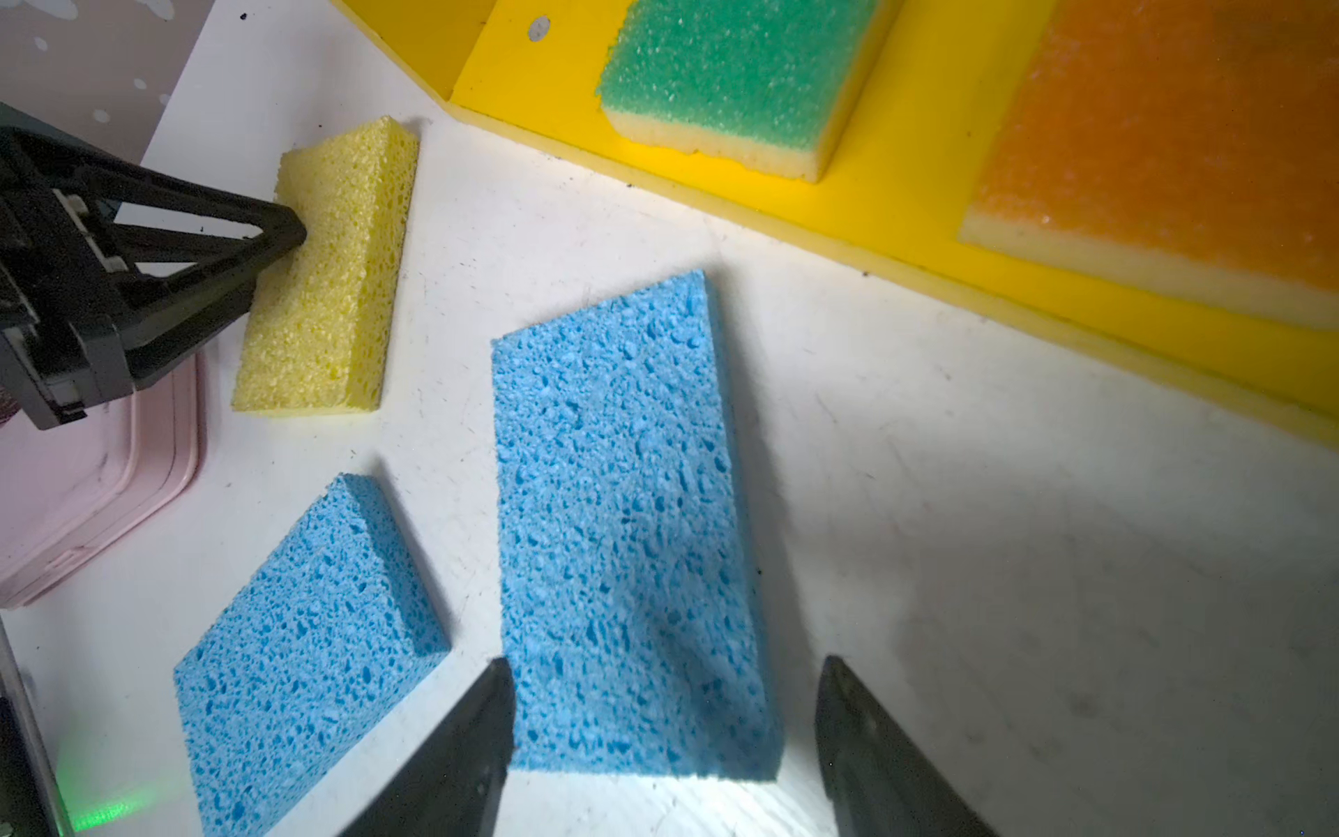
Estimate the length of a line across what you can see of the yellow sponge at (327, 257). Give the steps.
True span ≈ 12.1 cm
Endpoints: (303, 414), (347, 133)
Apparent span = √((347 - 303)² + (414 - 133)²) = 284 px
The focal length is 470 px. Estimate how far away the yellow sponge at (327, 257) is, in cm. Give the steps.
Distance from the camera = focal length · true span / apparent span = 470 · 12.1 / 284 = 20.0 cm
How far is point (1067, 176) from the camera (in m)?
0.088
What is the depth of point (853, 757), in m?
0.077
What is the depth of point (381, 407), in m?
0.196
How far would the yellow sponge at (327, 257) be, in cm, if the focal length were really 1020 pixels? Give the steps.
Distance from the camera = focal length · true span / apparent span = 1020 · 12.1 / 284 = 43.5 cm
